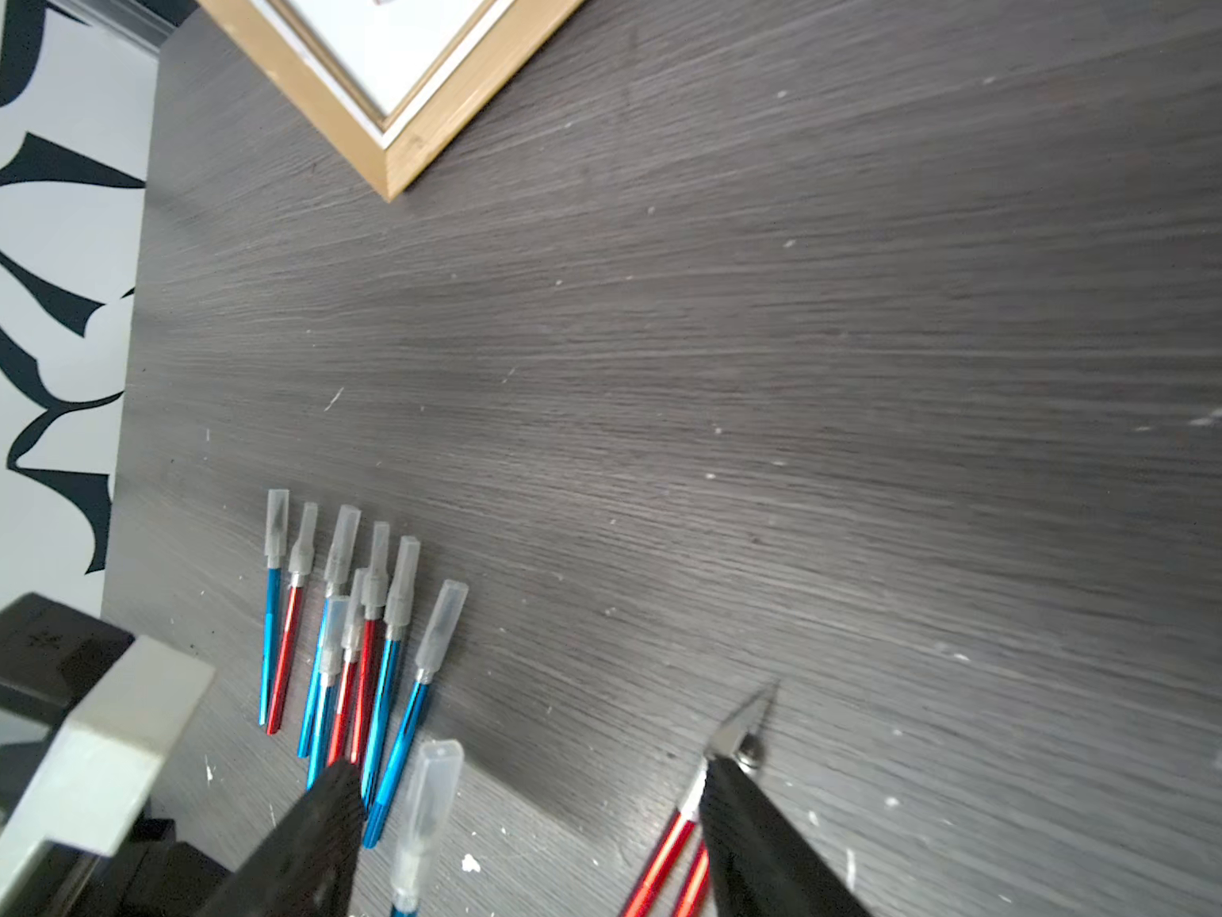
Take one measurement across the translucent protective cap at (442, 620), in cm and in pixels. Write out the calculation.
Physical size ≈ 4.8 cm
Opposite edges: (419, 681), (458, 582)
Size in pixels = √((458 - 419)² + (681 - 582)²) = 106 px
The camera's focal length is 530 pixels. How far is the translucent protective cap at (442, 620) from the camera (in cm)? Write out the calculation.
Depth = focal length · physical size / size in pixels = 530 · 4.8 / 106 = 24.0 cm
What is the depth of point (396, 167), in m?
0.268
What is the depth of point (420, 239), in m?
0.285
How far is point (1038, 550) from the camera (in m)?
0.128
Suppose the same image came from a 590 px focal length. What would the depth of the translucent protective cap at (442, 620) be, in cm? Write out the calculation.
Depth = focal length · physical size / size in pixels = 590 · 4.8 / 106 = 26.7 cm
